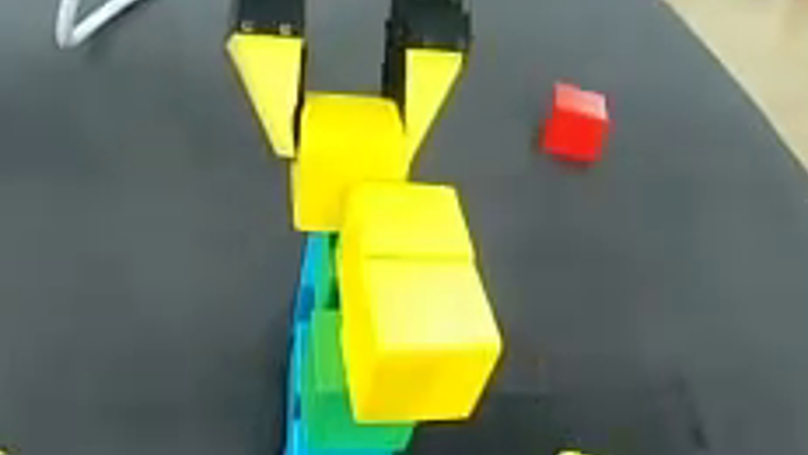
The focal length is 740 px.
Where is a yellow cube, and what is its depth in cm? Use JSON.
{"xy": [351, 134], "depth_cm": 21.4}
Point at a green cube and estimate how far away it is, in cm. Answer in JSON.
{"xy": [330, 425], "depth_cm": 19.2}
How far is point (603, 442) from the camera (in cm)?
24.6
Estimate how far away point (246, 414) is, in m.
0.244
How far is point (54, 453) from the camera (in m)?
0.222
